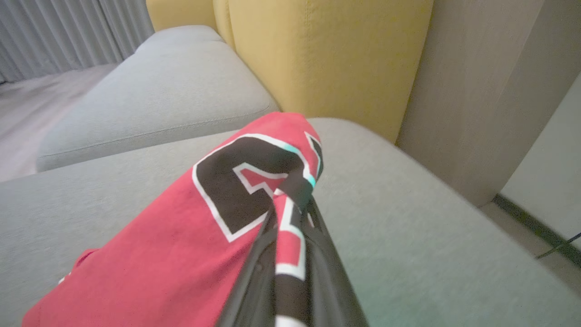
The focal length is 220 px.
Check: the grey wall panel seen at column 480, row 91 nearer than 80cm to camera?
Answer: Yes.
How far does the camera sit from the point at column 489, row 276?
Answer: 16.0cm.
More than 30cm between the camera and the point at column 454, row 136?
Answer: Yes.
How far away from the viewer does the point at column 411, row 141 sit?
Answer: 62.4cm.
depth of the point at column 416, row 96 relative to the point at column 389, row 260, how much more
Answer: 39.4cm.
